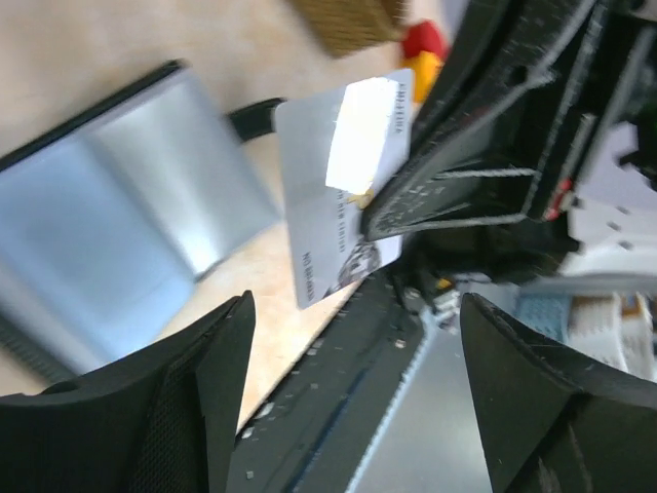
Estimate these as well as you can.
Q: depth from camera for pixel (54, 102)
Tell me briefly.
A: 20.7 cm, roughly.
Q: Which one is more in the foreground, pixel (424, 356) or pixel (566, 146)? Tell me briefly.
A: Going with pixel (566, 146).
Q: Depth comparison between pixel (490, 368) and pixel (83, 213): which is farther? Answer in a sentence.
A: It would be pixel (83, 213).
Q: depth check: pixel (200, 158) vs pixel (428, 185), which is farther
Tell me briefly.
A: Probably pixel (200, 158).
